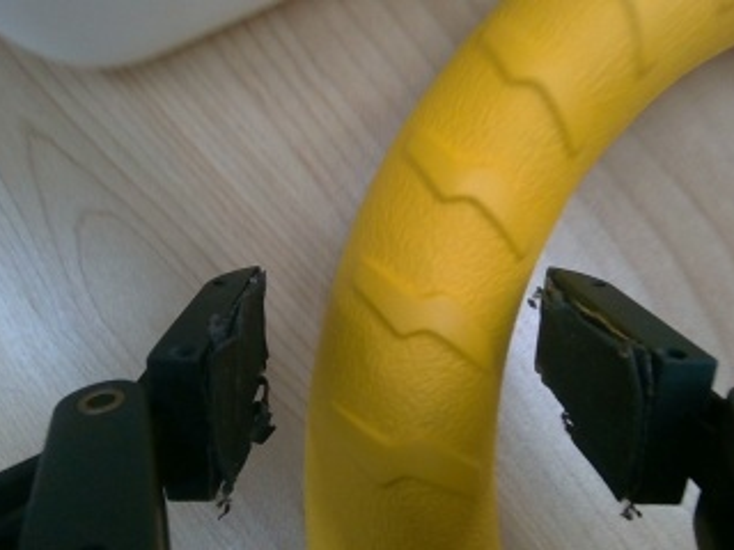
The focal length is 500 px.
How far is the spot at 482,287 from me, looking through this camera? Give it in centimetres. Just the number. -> 9.4
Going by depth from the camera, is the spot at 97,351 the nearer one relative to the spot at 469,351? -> No.
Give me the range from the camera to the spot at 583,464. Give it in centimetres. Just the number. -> 13.1
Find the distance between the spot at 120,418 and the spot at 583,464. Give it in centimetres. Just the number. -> 11.6
